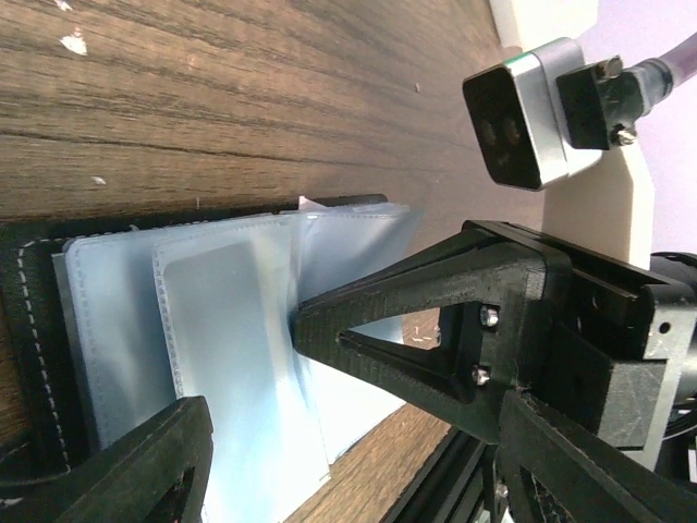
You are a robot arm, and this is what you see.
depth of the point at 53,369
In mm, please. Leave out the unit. 88
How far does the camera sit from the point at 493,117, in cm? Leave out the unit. 14.7
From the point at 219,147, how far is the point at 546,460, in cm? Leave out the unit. 11.6
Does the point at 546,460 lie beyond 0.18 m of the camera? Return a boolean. false
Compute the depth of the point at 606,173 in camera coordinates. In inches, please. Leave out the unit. 5.4
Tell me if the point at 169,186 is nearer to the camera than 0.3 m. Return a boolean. true
